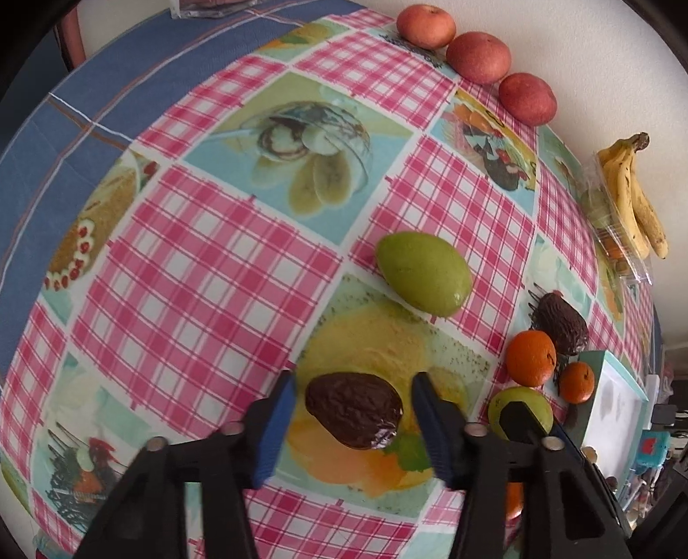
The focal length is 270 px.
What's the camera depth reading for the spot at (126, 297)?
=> about 10.9 centimetres
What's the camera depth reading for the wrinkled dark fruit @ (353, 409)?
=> about 10.2 centimetres
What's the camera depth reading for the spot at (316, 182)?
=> about 15.0 centimetres
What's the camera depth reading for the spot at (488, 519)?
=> about 3.5 centimetres
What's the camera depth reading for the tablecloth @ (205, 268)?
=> about 12.4 centimetres
